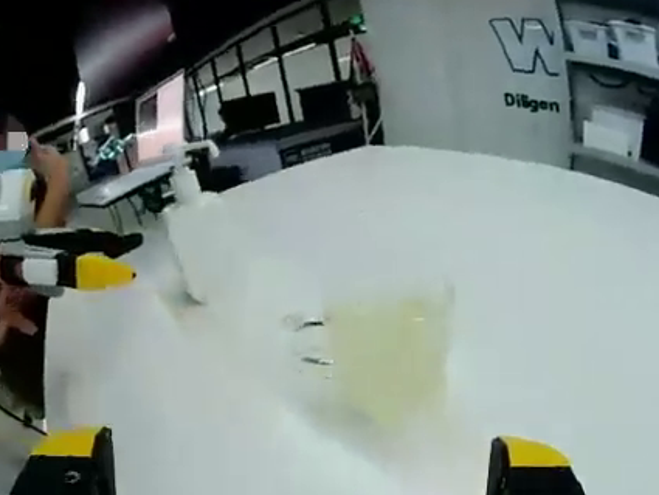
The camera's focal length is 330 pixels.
Which of the two, the surface at (490, 371) or the surface at (455, 306), is further from the camera? -> The surface at (455, 306)
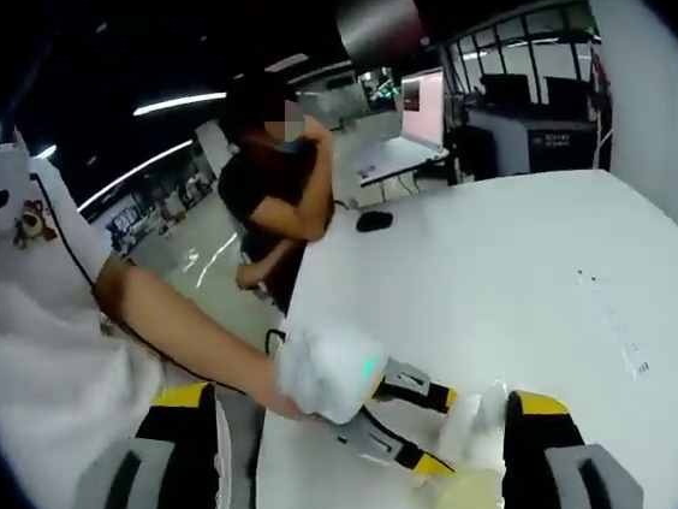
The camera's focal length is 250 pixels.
Which of the two, the surface at (374, 163) or the surface at (447, 339), is further from the camera? -> The surface at (374, 163)
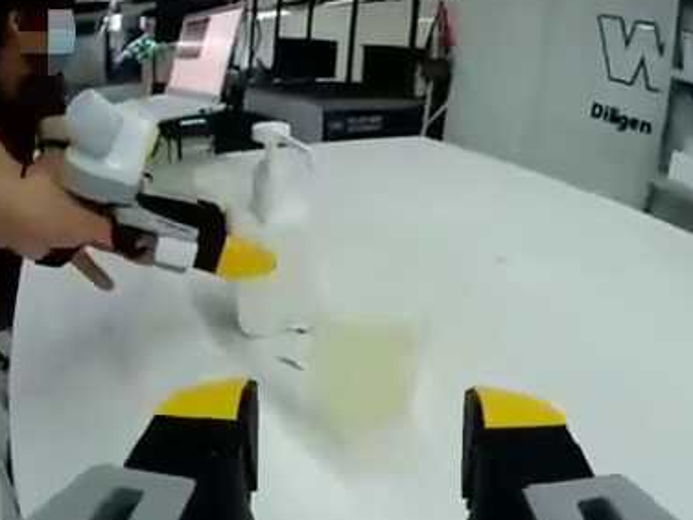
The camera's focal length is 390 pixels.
Which of the two, the surface at (594, 139) or the surface at (406, 377), is further from the camera? -> The surface at (594, 139)
